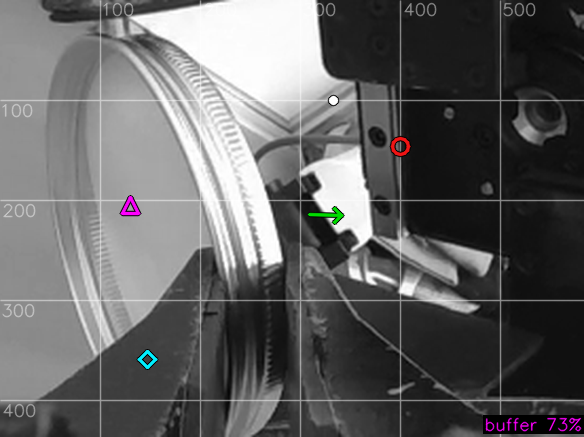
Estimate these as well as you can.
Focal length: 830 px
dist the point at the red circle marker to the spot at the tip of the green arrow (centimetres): 35.6
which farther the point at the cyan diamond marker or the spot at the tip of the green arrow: spot at the tip of the green arrow
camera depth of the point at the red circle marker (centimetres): 21.7
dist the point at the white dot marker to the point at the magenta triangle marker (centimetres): 78.4
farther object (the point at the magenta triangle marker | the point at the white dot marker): point at the white dot marker
